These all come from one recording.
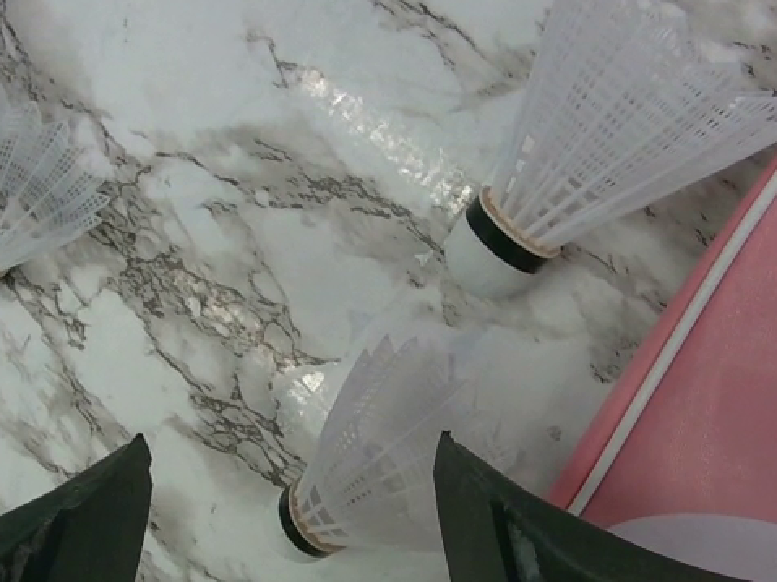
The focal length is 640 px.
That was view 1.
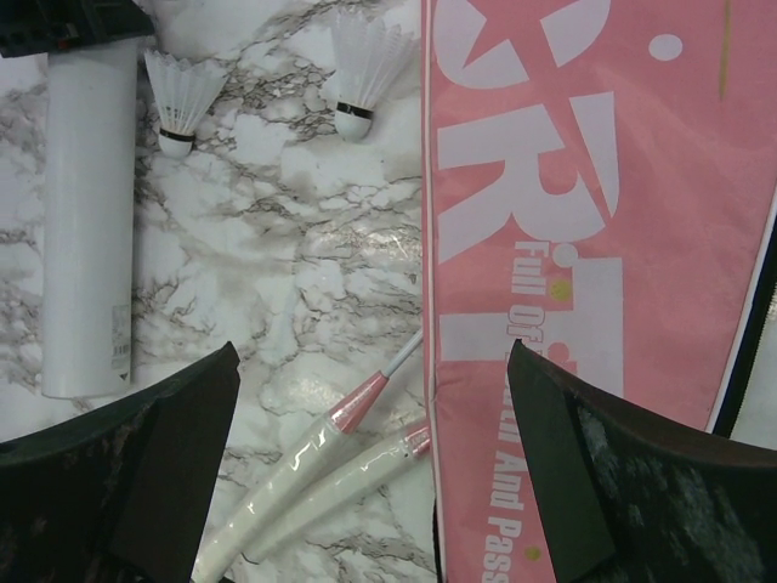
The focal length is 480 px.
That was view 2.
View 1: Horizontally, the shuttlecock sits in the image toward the left.
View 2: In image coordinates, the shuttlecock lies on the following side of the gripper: left.
